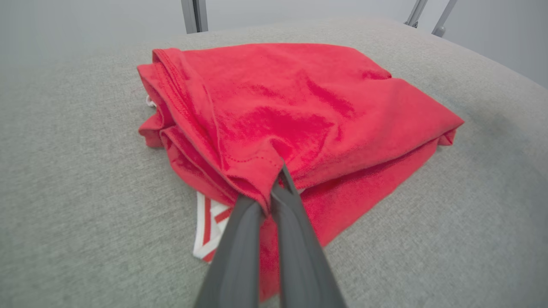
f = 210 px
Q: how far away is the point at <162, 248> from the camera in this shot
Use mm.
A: roughly 108 mm
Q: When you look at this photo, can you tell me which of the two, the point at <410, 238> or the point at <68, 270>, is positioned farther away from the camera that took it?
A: the point at <410, 238>
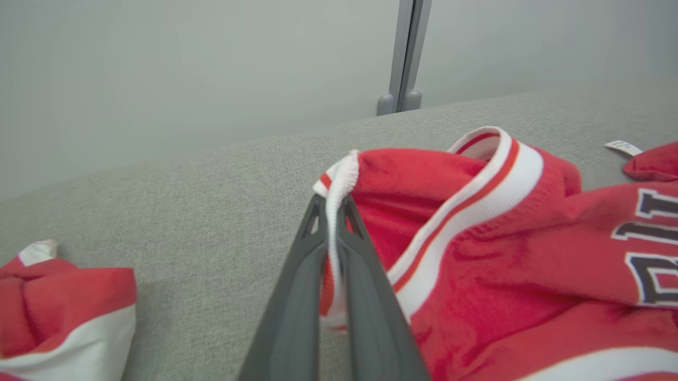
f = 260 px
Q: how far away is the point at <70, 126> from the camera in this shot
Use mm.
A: roughly 481 mm
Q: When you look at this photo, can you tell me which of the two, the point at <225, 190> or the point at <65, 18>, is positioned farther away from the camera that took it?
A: the point at <65, 18>
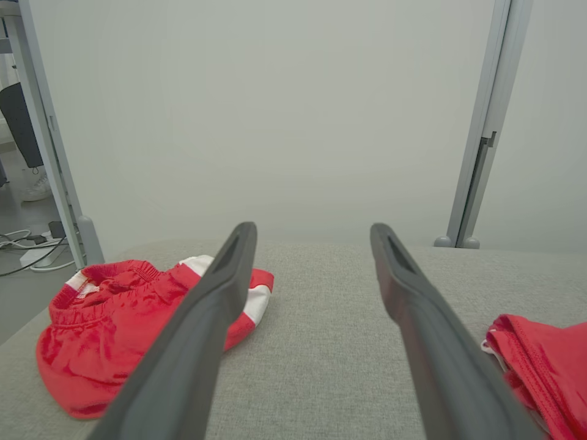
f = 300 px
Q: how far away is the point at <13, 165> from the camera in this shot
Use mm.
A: roughly 2283 mm
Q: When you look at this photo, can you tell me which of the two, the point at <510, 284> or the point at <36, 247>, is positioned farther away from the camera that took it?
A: the point at <36, 247>
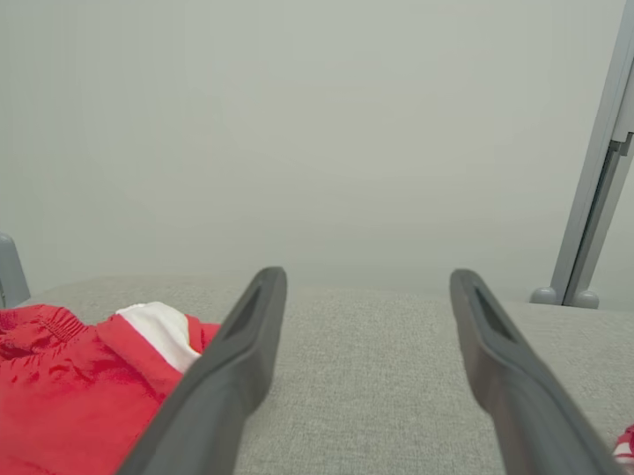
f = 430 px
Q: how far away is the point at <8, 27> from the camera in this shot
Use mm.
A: roughly 706 mm
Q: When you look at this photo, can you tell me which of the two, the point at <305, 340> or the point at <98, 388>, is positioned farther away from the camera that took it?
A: the point at <305, 340>
